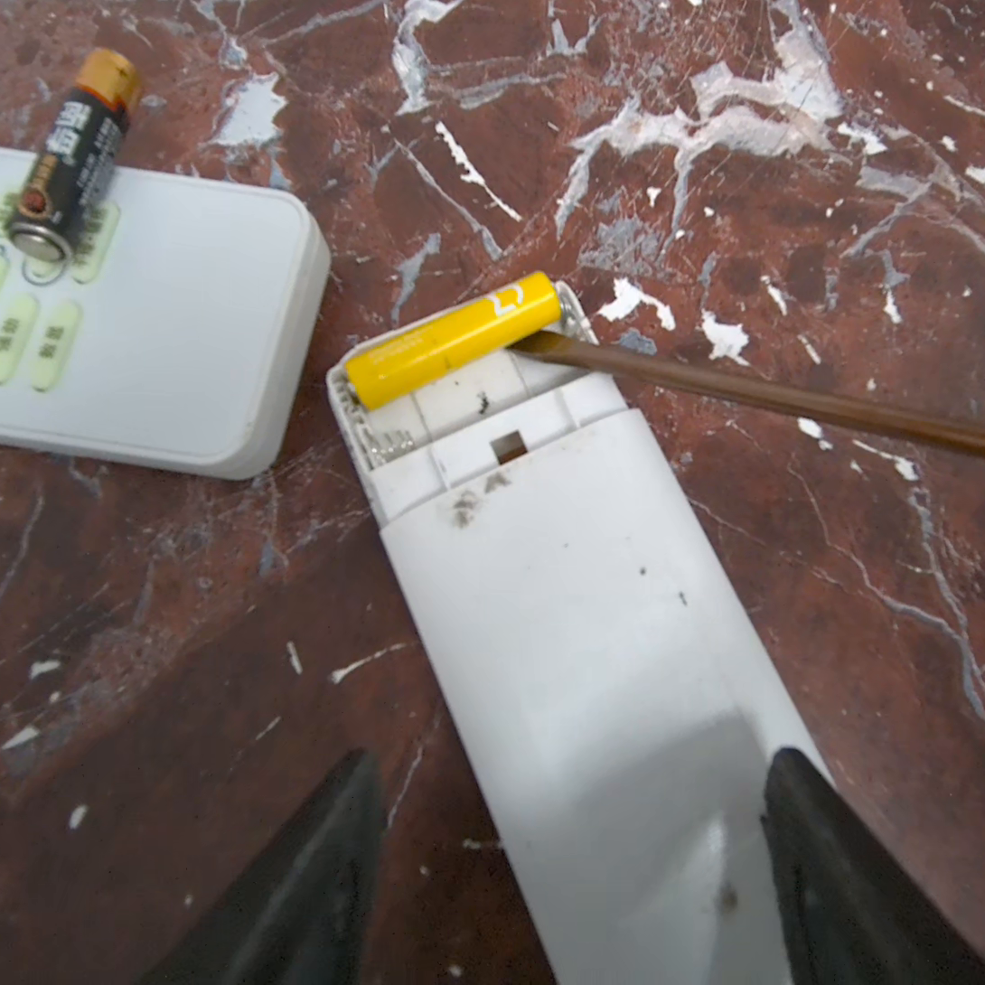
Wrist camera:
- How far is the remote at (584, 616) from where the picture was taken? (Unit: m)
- 0.104m
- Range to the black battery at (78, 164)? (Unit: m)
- 0.112m
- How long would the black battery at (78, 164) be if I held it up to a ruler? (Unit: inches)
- 1.7in
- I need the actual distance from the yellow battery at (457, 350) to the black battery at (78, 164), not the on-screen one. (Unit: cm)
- 7.6cm
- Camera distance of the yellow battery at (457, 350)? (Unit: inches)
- 4.7in
